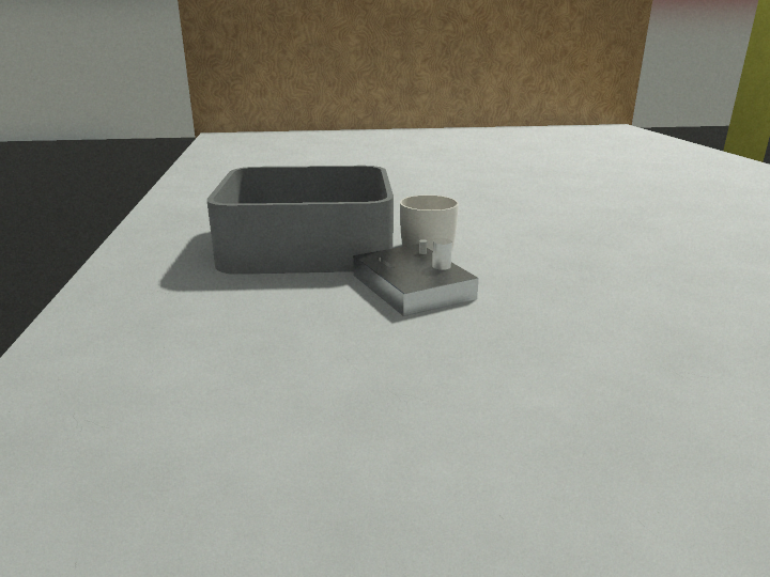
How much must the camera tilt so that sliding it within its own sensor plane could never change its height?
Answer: 66 deg
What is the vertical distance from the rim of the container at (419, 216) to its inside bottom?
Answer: 3.4 cm
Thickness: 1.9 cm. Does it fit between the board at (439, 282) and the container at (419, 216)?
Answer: no
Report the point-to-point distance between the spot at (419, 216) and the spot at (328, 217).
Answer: 8.2 cm
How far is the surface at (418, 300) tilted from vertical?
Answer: 0 deg
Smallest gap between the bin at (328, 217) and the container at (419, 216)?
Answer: 0.8 cm
